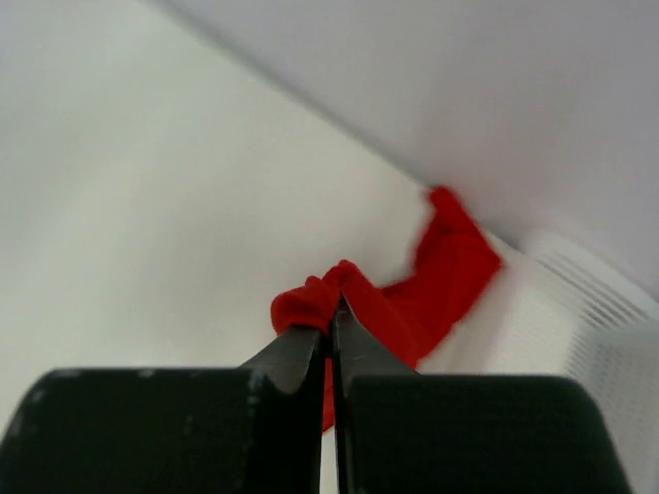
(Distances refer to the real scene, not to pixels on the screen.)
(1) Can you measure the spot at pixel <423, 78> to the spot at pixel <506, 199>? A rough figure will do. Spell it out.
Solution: twenty centimetres
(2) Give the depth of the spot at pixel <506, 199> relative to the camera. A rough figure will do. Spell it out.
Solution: fifty-four centimetres
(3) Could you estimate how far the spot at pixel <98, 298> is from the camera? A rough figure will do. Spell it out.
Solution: forty-five centimetres
